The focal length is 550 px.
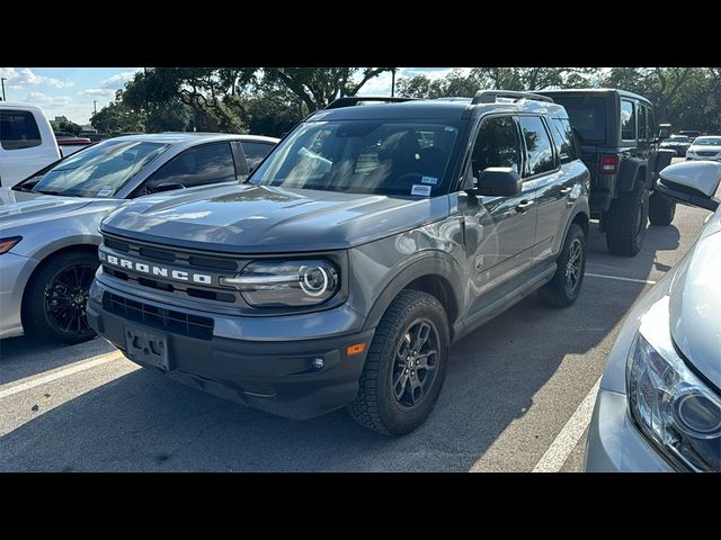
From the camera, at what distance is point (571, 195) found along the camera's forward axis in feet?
16.5

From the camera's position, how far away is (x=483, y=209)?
3.59m

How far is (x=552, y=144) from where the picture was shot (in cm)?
483

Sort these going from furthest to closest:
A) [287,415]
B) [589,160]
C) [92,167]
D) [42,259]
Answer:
[589,160]
[92,167]
[42,259]
[287,415]

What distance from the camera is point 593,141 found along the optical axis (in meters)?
7.36

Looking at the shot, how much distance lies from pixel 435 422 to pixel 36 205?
12.1 ft

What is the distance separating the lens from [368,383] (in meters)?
2.80

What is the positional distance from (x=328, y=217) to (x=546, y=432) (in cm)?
178

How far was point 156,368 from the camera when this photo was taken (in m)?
2.83

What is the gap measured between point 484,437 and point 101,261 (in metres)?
2.46

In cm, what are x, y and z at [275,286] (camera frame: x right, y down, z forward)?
(-39, 8, 254)

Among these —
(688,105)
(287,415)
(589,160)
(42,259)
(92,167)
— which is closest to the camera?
(287,415)

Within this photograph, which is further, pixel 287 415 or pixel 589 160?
pixel 589 160

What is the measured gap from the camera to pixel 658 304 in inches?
78.0

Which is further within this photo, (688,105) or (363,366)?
(688,105)

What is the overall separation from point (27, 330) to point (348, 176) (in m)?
2.84

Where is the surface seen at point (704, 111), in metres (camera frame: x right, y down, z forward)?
(36.32, -16.70, 58.19)

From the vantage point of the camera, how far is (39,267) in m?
4.27

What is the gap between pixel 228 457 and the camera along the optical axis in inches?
117

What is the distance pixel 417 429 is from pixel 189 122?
4711 cm

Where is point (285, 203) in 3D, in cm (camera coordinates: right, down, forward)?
(-43, -38, 313)

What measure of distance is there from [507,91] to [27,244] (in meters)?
3.89

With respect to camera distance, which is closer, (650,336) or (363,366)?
(650,336)
